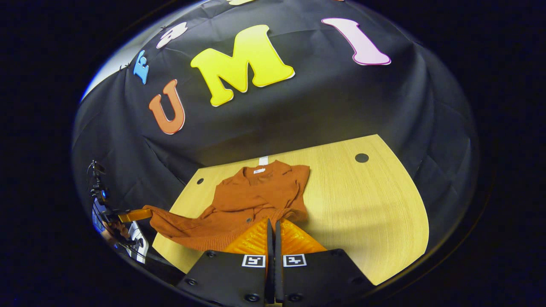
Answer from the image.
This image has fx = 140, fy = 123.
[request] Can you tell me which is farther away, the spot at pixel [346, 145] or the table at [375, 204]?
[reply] The spot at pixel [346, 145]
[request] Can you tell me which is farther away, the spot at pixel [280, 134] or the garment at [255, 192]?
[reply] The spot at pixel [280, 134]
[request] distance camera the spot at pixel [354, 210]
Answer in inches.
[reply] 12.2 inches
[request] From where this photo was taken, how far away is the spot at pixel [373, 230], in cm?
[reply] 22.9 centimeters
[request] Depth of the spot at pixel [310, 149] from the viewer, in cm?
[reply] 62.4 centimeters
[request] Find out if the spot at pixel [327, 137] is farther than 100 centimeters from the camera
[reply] No
